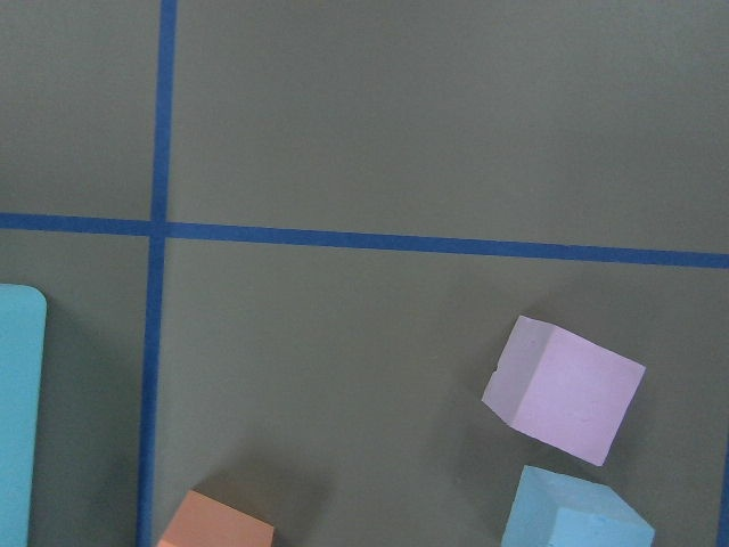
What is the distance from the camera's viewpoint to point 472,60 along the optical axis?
1.107 feet

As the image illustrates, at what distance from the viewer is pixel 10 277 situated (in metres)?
0.327

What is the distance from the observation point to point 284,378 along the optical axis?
0.340 meters

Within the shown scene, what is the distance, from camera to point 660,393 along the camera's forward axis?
35.5cm

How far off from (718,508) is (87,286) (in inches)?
17.54

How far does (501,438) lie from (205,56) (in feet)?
1.015

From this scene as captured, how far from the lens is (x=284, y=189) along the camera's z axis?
1.096 ft

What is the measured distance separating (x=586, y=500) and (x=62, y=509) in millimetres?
324

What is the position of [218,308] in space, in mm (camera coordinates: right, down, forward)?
(-93, 21, 335)

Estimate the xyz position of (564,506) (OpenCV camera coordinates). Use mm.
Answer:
(111, 128, 293)

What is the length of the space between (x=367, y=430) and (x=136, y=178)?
8.53 inches

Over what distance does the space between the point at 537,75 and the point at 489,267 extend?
0.127 metres

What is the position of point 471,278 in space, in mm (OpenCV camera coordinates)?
(69, 2, 344)

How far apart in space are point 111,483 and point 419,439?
0.200 meters

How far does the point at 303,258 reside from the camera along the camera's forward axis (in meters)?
0.337

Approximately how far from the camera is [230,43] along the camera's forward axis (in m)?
0.328

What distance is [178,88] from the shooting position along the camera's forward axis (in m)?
0.328

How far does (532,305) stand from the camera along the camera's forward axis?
34.7 cm
